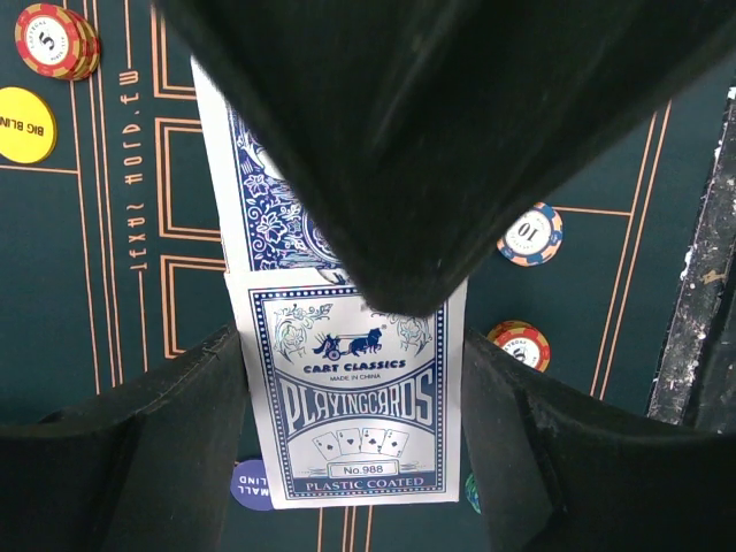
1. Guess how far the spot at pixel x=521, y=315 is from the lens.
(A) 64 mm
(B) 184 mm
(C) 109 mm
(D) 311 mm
D
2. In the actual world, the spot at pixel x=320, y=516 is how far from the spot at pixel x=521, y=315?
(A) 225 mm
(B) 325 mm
A
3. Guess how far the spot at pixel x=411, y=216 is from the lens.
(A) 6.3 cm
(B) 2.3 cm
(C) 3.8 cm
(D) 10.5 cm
A
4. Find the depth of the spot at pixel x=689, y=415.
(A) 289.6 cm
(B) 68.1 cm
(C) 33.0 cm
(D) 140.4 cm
C
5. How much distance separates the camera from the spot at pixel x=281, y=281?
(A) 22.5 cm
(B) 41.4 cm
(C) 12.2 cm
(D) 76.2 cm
C
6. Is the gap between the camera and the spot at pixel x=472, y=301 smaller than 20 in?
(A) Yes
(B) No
A
